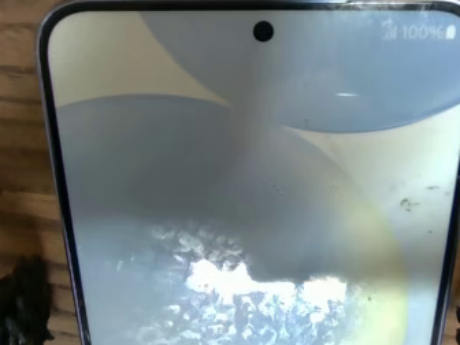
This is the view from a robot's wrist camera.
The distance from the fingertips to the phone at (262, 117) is 39 millimeters.
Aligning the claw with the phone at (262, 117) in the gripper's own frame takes 2 millimeters right and 38 millimeters up.
